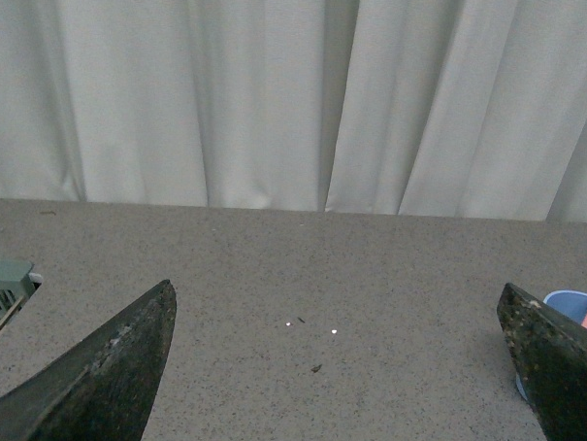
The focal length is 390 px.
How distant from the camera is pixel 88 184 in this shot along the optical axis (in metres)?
0.641

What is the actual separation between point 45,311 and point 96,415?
472mm

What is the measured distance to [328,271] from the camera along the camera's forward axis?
534mm

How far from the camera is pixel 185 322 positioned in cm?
44.7

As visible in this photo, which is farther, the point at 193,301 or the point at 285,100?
the point at 285,100

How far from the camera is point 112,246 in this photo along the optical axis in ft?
1.838

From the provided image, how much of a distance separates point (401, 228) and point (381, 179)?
8.7 centimetres

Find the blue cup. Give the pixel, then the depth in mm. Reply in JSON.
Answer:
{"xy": [567, 303], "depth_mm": 369}

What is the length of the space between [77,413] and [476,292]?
20.88 inches

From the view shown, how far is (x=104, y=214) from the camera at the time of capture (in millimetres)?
629

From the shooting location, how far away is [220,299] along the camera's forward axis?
1.576 feet

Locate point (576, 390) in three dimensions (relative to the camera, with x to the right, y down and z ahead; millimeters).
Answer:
(55, 33, 73)

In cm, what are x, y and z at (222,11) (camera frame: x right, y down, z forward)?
(-9.3, -27.5, 50.9)

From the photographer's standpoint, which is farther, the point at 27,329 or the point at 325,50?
the point at 325,50

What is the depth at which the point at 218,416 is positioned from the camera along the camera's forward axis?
1.168 feet

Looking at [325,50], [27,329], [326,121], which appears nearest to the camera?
[27,329]

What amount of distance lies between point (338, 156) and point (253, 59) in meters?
0.187

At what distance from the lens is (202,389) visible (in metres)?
0.378
